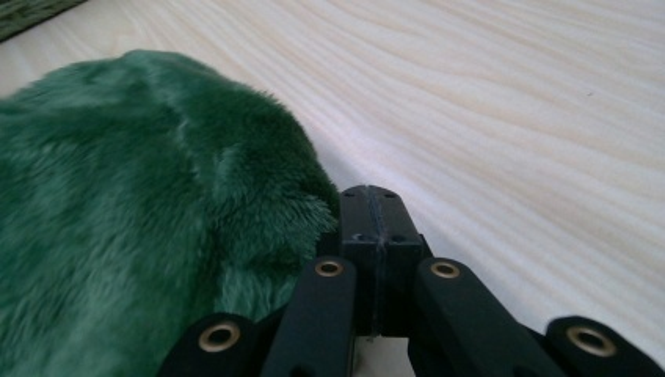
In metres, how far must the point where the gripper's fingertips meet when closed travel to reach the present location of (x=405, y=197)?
0.039

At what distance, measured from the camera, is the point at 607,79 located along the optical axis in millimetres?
161

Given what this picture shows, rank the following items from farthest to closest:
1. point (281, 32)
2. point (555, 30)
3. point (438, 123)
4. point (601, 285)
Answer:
point (281, 32) > point (555, 30) > point (438, 123) > point (601, 285)

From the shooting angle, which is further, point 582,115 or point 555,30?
point 555,30

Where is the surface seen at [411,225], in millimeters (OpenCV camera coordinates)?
(19, 9, 81)

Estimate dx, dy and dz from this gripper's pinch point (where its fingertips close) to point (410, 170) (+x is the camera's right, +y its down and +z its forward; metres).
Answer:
(0.026, -0.014, 0.039)

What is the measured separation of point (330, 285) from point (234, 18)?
22.6 cm

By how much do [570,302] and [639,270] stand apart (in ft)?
0.089

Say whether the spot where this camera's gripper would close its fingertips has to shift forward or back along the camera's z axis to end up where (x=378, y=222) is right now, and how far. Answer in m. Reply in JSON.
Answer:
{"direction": "back", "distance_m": 0.029}

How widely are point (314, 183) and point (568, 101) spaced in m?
0.137

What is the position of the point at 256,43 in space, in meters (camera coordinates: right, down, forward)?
(-0.048, -0.091, 0.214)

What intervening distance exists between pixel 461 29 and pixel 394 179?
0.355 ft

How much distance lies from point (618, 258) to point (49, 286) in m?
0.182

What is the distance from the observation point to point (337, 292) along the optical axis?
0.204 ft

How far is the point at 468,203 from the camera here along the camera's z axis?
0.139 metres

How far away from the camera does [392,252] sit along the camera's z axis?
2.91 inches

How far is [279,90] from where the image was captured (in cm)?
19.0

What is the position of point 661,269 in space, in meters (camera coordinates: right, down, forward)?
(0.113, 0.028, 0.116)

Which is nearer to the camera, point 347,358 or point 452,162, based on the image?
point 347,358

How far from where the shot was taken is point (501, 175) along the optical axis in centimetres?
14.4

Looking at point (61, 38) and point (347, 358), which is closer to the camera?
point (347, 358)

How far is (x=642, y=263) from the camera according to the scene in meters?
0.118

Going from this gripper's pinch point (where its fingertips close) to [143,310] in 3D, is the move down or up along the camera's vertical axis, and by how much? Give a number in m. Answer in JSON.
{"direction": "down", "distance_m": 0.025}

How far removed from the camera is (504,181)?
142 mm

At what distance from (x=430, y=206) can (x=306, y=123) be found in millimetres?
75

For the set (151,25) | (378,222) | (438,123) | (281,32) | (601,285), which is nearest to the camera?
(378,222)

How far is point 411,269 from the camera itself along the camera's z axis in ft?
0.244
